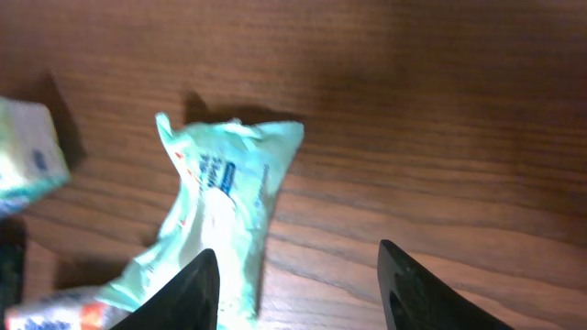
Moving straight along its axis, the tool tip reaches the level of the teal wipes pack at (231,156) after 7cm.
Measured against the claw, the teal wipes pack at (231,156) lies left.
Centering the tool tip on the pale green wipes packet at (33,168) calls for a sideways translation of 14cm left.
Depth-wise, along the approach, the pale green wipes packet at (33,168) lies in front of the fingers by 7cm.
